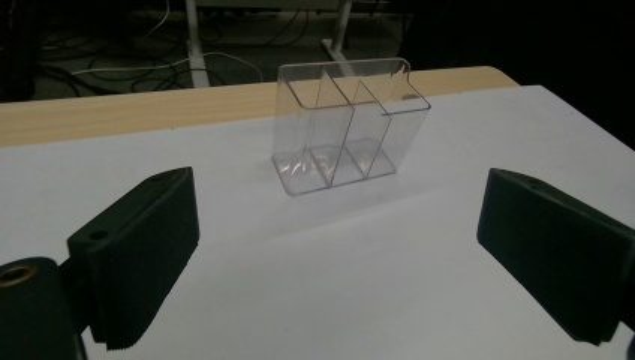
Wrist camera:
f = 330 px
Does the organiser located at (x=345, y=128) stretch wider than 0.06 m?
yep

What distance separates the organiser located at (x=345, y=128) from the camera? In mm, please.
261 mm

